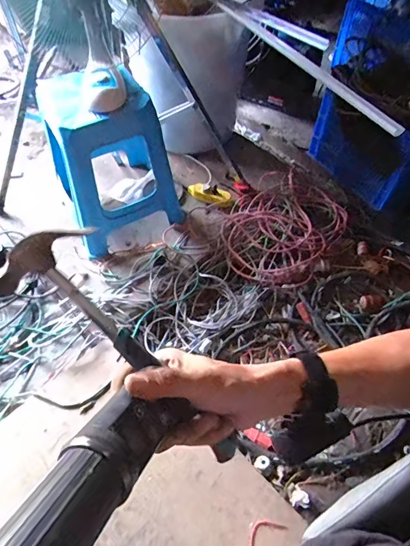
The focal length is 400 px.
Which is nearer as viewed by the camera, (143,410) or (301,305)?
(143,410)

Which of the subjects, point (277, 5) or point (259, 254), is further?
point (277, 5)

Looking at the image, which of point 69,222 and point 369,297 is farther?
point 69,222

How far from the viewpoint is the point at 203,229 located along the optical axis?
1.438m

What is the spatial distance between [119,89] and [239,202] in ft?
1.978

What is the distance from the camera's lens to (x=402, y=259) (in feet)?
4.440

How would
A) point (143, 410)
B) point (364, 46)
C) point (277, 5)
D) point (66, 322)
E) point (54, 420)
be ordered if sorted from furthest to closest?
point (277, 5) > point (364, 46) > point (66, 322) > point (54, 420) > point (143, 410)

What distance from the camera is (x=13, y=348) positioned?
1208 mm

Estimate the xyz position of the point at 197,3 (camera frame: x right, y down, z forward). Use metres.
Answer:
(-0.026, -0.892, 1.308)

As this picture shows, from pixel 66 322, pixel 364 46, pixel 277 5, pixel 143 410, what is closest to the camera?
pixel 143 410

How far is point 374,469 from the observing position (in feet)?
3.334

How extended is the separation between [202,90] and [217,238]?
61.8 centimetres

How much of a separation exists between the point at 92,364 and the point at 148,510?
0.414 metres

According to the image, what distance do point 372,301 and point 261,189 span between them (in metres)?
0.568

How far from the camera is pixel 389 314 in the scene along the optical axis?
125.8 cm

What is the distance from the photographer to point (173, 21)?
4.335ft

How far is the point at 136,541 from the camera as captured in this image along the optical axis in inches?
36.79

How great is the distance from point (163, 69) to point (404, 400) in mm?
1275

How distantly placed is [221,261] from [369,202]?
668mm

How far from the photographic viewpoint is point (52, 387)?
1.142 m

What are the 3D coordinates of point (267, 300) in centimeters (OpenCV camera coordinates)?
(20.6, 9.2, 130.9)

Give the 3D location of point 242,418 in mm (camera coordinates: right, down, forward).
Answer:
(33, 128, 351)

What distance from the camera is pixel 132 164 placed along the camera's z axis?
64.21 inches
